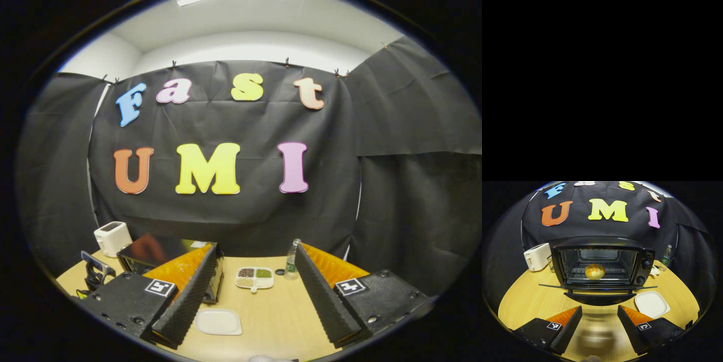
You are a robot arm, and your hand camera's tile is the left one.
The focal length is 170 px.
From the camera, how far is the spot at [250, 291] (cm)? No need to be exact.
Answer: The camera is 50 centimetres from the spot at [250, 291].
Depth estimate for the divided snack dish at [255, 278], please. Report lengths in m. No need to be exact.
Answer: Depth: 0.58 metres.
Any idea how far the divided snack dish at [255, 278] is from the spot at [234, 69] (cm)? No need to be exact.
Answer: The distance is about 139 centimetres.
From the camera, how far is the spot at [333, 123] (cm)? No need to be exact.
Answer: 82 centimetres.
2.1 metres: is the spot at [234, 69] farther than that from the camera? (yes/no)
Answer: No
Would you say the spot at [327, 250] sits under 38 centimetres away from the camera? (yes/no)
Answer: No
